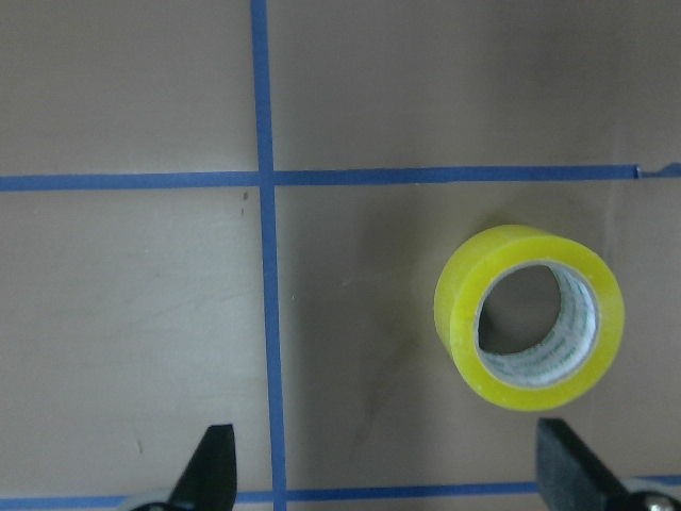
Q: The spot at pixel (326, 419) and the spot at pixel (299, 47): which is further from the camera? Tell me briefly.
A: My answer is the spot at pixel (326, 419).
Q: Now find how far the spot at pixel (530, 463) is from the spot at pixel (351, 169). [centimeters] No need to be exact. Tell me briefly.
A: 26 centimetres or so.
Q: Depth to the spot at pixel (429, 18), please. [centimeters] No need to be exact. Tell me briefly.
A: Looks like 31 centimetres.
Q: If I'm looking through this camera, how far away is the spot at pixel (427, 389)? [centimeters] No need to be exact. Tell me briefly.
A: It's 36 centimetres away.
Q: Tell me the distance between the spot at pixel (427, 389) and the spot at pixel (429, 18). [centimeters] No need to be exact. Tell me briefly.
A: Somewhere around 25 centimetres.
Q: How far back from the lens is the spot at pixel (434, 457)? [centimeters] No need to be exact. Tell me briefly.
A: It's roughly 37 centimetres from the lens.
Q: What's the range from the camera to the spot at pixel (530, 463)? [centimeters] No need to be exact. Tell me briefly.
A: 38 centimetres, roughly.
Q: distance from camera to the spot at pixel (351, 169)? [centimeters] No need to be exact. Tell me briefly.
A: It's roughly 33 centimetres from the lens.
